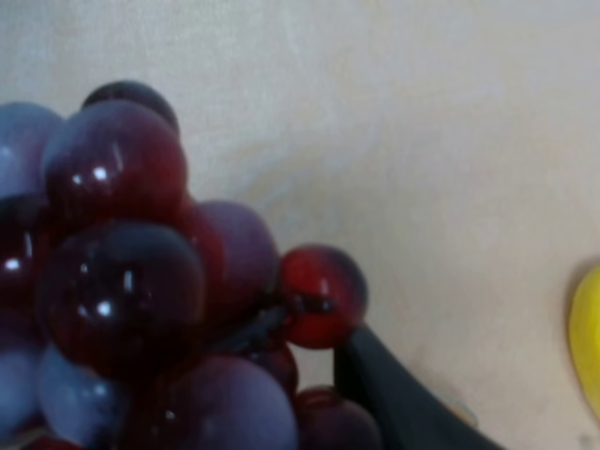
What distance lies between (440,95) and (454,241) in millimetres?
89

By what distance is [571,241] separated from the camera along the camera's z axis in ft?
0.987

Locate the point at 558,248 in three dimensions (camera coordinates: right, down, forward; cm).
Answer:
(13.0, 0.6, 29.8)

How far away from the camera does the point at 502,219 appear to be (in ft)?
0.989

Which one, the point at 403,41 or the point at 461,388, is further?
the point at 403,41

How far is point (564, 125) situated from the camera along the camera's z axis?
1.076ft

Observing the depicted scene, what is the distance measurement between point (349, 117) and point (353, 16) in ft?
0.235

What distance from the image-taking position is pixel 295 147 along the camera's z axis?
1.004 ft

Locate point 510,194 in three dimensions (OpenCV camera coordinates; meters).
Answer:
(0.109, -0.023, 0.308)

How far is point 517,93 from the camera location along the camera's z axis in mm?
333

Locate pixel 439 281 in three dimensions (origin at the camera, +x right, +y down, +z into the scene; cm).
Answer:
(6.6, 2.2, 28.5)

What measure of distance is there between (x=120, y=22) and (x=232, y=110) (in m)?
0.085

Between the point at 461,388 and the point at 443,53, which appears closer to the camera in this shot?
the point at 461,388

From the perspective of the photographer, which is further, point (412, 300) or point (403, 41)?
point (403, 41)

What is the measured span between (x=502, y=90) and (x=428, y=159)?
0.067 meters

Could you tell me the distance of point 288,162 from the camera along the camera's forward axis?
30.2 centimetres

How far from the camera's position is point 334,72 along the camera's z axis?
0.328 metres

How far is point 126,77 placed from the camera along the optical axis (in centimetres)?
31.1

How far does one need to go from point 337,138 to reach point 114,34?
0.454ft

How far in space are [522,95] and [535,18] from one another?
0.060 metres

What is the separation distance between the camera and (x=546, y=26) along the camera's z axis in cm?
35.5
